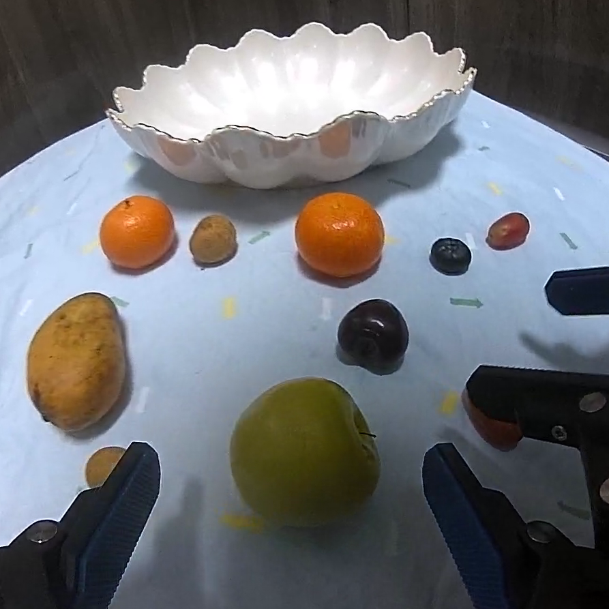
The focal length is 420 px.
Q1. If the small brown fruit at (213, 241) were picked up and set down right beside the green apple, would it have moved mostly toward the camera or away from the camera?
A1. toward the camera

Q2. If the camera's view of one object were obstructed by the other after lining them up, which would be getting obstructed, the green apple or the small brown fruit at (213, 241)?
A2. the small brown fruit

